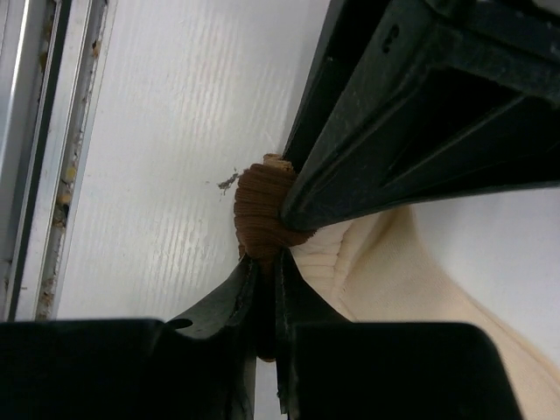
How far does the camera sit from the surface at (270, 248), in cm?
I'd say 13.0 cm.

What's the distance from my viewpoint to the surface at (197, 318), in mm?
It's about 78 mm away.

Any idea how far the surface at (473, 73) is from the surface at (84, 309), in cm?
roughly 18.7 cm

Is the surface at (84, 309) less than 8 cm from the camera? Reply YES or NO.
NO

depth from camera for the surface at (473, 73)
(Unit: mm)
Around 62 mm.

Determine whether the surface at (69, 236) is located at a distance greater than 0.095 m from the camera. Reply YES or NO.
YES

